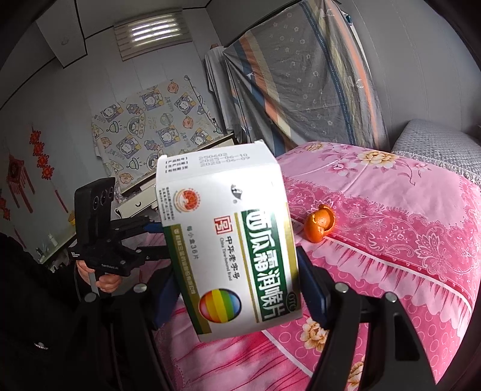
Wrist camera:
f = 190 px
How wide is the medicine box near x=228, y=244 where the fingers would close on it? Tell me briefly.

6.3 cm

